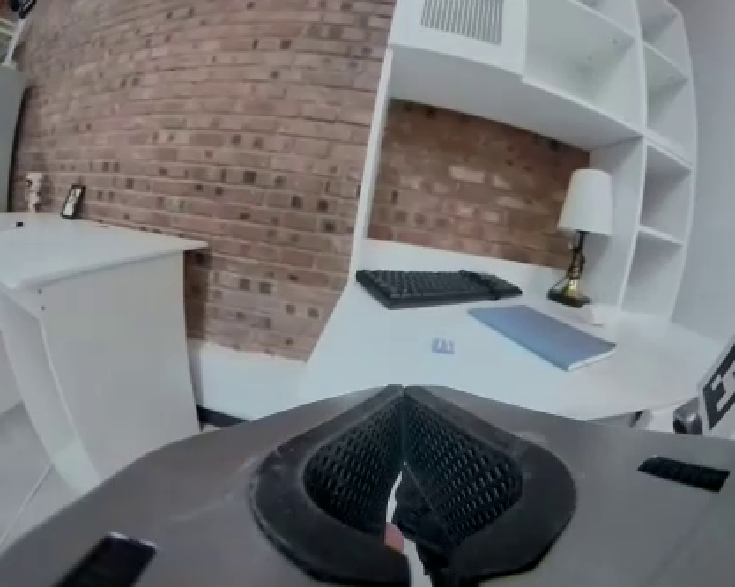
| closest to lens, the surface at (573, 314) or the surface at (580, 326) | the surface at (580, 326) |
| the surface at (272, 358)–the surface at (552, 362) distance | 0.866 m |
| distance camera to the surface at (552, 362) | 0.294 m |
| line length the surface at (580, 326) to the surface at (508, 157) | 0.573 m |
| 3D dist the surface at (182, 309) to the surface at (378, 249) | 0.647 m |
